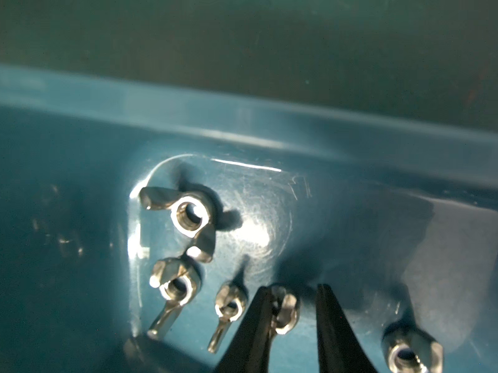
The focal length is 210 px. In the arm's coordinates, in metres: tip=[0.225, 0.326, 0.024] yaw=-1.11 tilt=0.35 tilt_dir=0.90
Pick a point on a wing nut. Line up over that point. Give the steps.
Wing nut: at (284, 309)
Where the gripper would land: (289, 306)
Offset right in the image ≈ -0.002 m
Offset up in the image ≈ 0.001 m
Image right, in the arm's axes = (cos(yaw), sin(yaw)) = (cos(-1.11), sin(-1.11)) = (0.445, -0.896)
Image up, in the arm's axes = (-sin(yaw), cos(yaw)) = (0.896, 0.445)
Move = offset right × image right + offset up × image up = -0.002 × (0.445, -0.896) + 0.001 × (0.896, 0.445) = (0.000, 0.002) m
Goal = tip + move = (0.225, 0.326) + (0.000, 0.002) = (0.225, 0.328) m
Distance to move = √(0.000² + 0.002²) = 0.002 m
Lined up before the move (within 0.02 m)? 0.002 < 0.02, so yes
